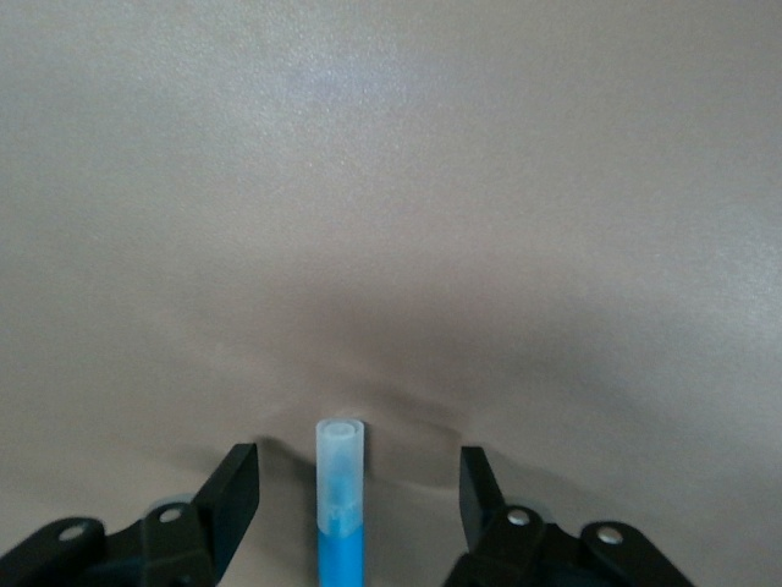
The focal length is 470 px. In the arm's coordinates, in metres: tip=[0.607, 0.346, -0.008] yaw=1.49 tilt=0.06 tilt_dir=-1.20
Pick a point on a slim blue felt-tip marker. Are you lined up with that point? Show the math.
Slim blue felt-tip marker: pixel (341, 550)
Going straight down, the gripper lands at: (362, 467)
Offset right in the image ~ -0.005 m
Offset up in the image ~ -0.020 m
Image right, in the arm's axes = (cos(yaw), sin(yaw)) = (cos(1.49), sin(1.49)) = (0.081, 0.997)
Image up, in the arm's axes = (-sin(yaw), cos(yaw)) = (-0.997, 0.081)
Move = offset right * image right + offset up * image up = -0.005 * (0.081, 0.997) + (-0.020) * (-0.997, 0.081) = (0.020, -0.007) m
Target = tip + move = (0.607, 0.346) + (0.020, -0.007) = (0.627, 0.339) m
Length of the move = sqrt(0.020**2 + (-0.007)**2) = 0.021 m
Lined up (within 0.02 m)? 0.021 >= 0.02, so no
